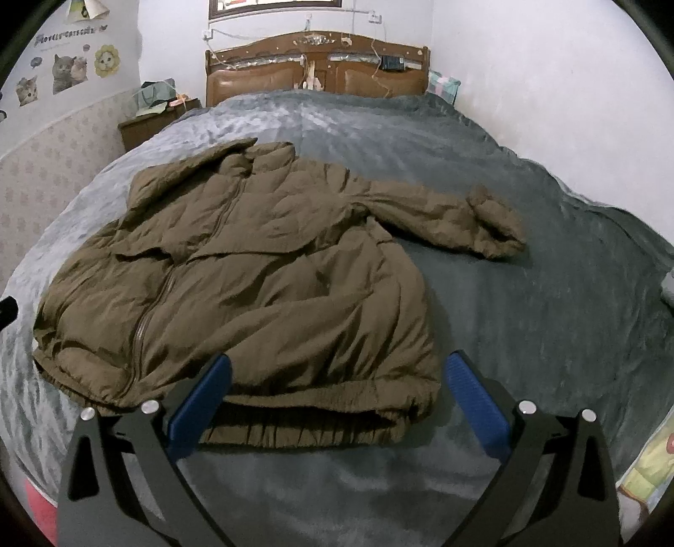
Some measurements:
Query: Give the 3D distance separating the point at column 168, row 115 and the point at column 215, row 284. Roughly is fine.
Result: about 202 centimetres
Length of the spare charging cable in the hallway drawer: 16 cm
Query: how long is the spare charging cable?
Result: 16 cm
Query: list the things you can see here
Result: A brown puffy jacket, a bed with a grey cover, a wooden headboard, a small bedside cabinet, wall stickers and two gripper fingers with blue pads.
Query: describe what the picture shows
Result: A gripper with blue-padded fingers is over a bed in a bedroom, with a brown padded jacket spread out on the grey bedding.
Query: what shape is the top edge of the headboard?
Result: Gently curved arch
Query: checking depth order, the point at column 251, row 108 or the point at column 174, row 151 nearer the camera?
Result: the point at column 174, row 151
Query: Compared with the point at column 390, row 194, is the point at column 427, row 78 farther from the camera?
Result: yep
